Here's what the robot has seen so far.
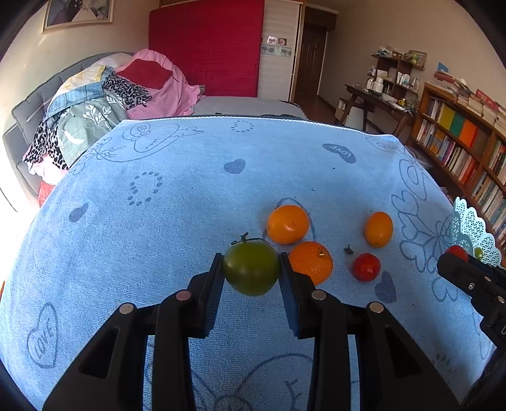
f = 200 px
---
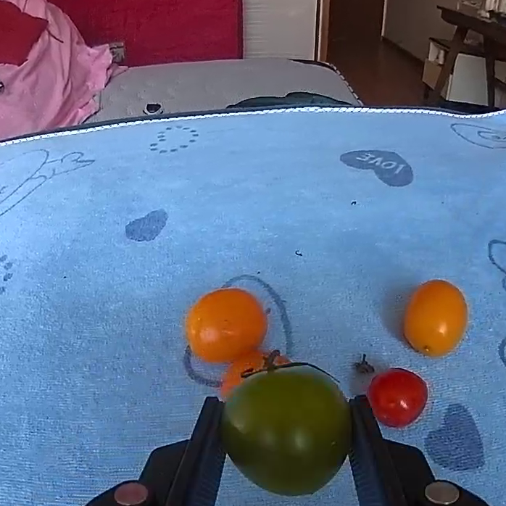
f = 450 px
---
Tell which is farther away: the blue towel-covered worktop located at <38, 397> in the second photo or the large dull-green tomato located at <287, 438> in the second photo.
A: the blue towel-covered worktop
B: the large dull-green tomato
A
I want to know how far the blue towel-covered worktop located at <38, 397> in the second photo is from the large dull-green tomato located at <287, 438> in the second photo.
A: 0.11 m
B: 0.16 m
B
